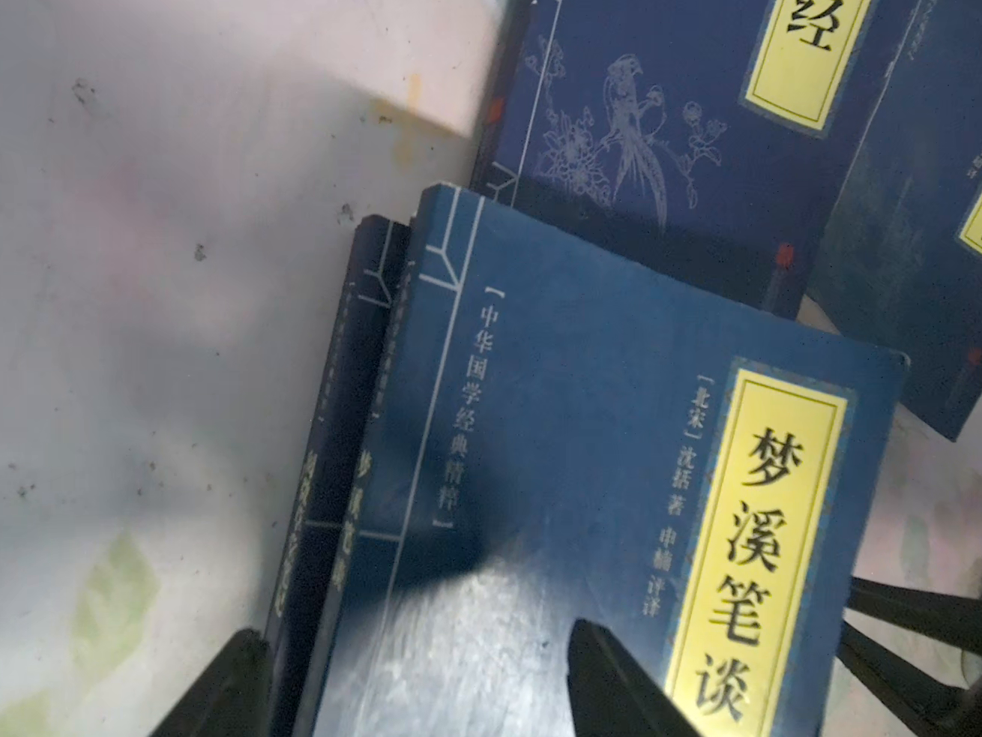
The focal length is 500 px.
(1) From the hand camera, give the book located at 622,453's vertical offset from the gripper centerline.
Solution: up by 0.6 inches
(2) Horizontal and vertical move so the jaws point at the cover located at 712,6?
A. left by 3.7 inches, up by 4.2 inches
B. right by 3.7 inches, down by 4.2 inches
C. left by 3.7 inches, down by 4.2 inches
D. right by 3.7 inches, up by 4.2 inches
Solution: D.
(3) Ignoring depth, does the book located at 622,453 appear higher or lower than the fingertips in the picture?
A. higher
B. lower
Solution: A.
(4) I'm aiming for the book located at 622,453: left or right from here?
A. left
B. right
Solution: B.
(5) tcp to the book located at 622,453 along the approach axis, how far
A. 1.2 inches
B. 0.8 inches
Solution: A.
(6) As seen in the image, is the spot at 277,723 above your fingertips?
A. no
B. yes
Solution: A.
